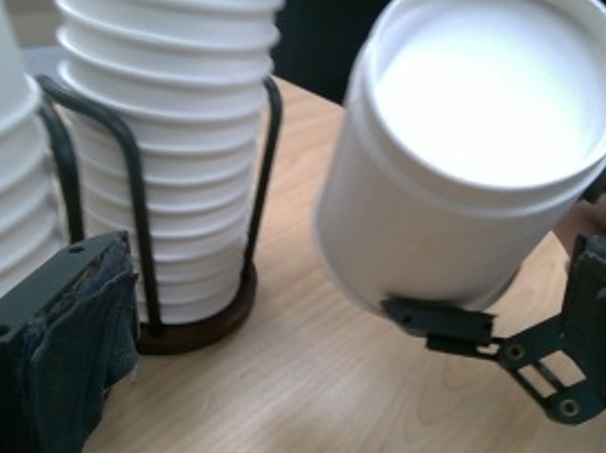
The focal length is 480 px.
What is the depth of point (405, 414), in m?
0.24
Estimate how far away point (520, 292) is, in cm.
34.1
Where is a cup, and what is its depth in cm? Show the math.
Pixel: (485, 147)
Edge pixels: (345, 113), (593, 177)
Size in the image = √((593 - 345)² + (177 - 113)²) = 256 px
Physical size ≈ 6.7 cm
Distance = focal length · physical size / size in the image = 480 · 6.7 / 256 = 12.6 cm
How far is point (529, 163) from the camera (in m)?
0.13
